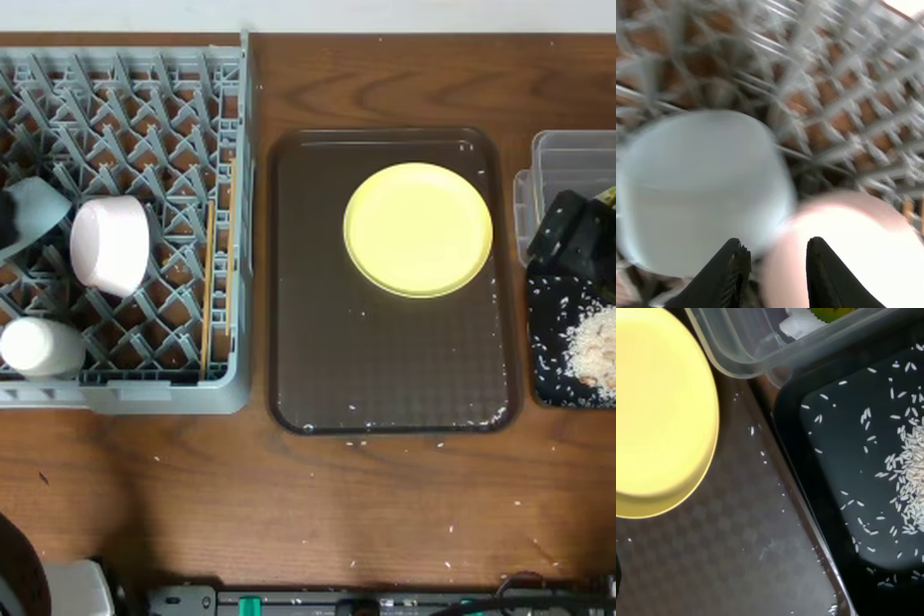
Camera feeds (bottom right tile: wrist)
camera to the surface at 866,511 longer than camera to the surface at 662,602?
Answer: No
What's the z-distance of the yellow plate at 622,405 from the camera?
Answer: 287 mm
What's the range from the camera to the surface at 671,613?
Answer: 317 mm
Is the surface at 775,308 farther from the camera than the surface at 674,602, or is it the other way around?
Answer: The surface at 674,602
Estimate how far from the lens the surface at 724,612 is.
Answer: 300 mm
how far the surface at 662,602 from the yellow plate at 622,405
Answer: 193 mm
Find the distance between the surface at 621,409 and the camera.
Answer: 289 mm
